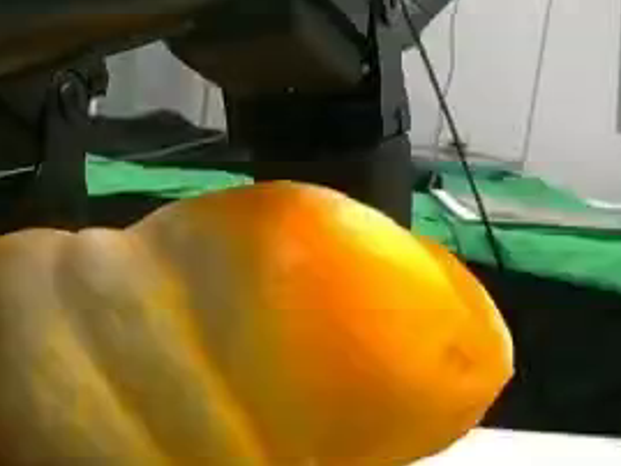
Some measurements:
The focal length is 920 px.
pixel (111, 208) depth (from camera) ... 29.9 in
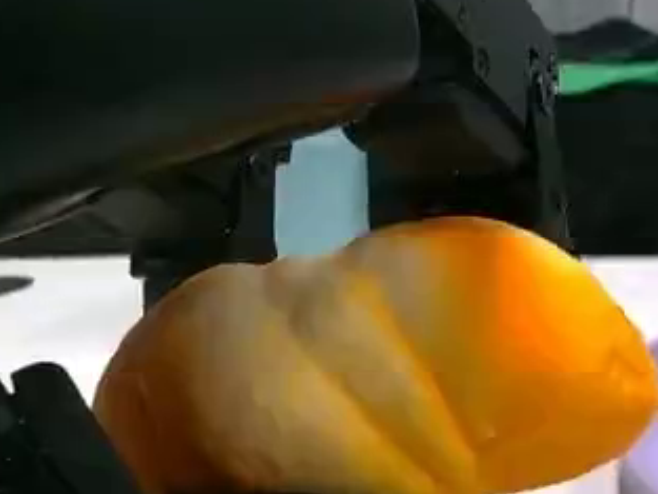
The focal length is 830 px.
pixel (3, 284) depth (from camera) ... 23.3 in
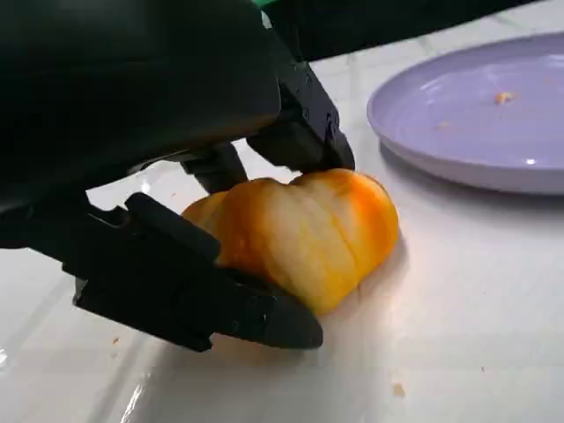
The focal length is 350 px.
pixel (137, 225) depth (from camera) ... 3.1 in
